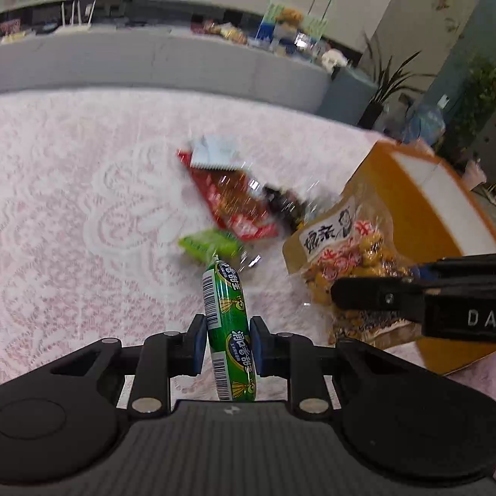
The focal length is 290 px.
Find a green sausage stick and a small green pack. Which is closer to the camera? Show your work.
Green sausage stick: pixel (227, 328), depth ≈ 14.1 cm
Small green pack: pixel (211, 243), depth ≈ 25.1 cm
Depths: 14.1 < 25.1
Closer: green sausage stick
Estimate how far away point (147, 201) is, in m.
0.301
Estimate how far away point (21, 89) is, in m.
1.031
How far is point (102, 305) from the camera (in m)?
0.226
